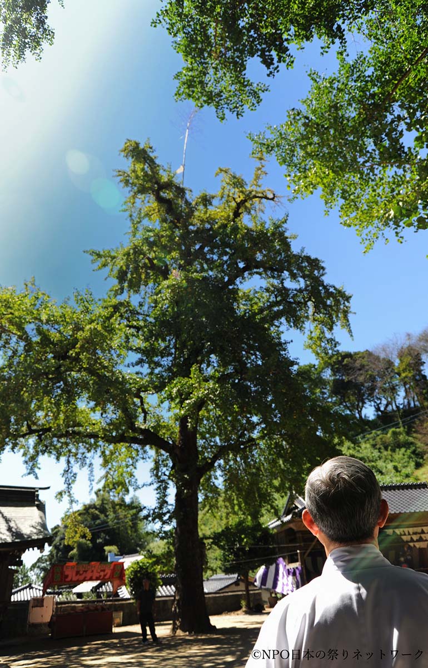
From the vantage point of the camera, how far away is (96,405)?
13.5m

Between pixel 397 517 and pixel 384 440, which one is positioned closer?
pixel 397 517

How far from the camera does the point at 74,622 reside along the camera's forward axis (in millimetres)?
15852

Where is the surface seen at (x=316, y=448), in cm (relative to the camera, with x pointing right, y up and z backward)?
(300, -336, -1289)

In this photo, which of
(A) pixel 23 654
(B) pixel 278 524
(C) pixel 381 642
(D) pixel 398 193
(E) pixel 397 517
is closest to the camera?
(C) pixel 381 642

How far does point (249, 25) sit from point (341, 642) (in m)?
10.9

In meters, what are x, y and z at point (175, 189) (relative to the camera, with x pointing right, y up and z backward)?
(-1.52, 5.75, -17.55)

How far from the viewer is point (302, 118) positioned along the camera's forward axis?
33.2ft

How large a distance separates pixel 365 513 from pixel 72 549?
158 ft

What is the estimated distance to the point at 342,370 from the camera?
5081 cm

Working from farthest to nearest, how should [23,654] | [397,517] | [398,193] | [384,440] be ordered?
[384,440] > [397,517] > [23,654] > [398,193]

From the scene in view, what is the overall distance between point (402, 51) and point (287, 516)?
15.9 meters

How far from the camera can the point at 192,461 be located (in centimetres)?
1544

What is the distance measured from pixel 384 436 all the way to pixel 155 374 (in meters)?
35.8

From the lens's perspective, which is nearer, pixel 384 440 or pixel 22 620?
pixel 22 620

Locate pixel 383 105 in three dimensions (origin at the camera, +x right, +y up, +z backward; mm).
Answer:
(3500, 4718, -9109)

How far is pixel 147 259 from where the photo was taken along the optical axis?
677 inches

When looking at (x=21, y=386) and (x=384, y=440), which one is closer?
(x=21, y=386)

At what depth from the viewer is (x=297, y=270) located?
1548cm

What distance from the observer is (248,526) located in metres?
23.2

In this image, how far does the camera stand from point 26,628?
56.4ft

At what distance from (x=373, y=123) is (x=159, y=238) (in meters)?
8.70

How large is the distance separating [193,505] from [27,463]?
225 inches
